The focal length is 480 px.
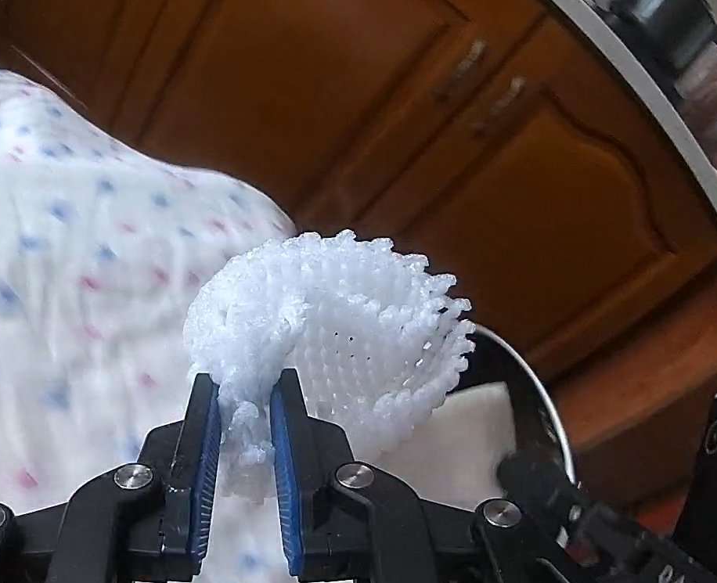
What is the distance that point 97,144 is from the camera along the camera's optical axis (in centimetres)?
34.3

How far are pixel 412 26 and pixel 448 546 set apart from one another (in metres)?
0.625

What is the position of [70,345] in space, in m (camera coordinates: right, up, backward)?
(-0.129, -0.027, -0.191)

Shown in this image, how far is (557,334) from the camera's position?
768 mm

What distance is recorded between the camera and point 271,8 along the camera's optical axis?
0.589 metres

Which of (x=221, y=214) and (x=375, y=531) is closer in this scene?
(x=375, y=531)

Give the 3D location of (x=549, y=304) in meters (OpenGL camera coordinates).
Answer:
(0.314, -0.023, -0.743)

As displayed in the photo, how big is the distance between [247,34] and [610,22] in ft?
1.962

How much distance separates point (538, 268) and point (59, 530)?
0.739 meters

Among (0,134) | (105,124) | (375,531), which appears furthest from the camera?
(105,124)

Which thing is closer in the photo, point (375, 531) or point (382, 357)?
point (375, 531)

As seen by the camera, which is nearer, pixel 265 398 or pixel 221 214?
pixel 265 398

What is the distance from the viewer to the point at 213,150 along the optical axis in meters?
0.748

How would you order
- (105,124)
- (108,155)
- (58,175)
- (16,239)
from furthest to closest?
(105,124)
(108,155)
(58,175)
(16,239)

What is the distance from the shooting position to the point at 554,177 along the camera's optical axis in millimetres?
630

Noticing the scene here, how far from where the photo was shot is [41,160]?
0.751 ft

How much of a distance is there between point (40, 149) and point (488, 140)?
1.785ft

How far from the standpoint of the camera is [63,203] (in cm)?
22.4

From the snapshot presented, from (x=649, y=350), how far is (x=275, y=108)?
0.739 meters

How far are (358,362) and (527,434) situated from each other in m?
0.342

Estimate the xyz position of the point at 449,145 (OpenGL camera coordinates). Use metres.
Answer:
(0.133, 0.198, -0.646)

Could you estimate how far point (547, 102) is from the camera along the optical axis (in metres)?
0.574

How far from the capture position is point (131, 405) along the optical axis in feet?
0.647
